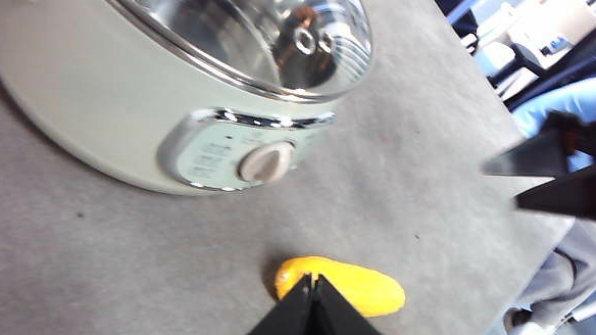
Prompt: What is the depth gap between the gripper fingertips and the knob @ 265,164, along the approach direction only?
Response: 17.8 centimetres

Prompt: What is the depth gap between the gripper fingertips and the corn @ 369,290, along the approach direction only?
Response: 21.6 centimetres

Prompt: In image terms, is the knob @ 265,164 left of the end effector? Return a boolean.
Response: true

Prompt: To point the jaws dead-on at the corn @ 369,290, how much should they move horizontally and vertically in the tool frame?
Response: right: 4.7 centimetres, then down: 13.5 centimetres

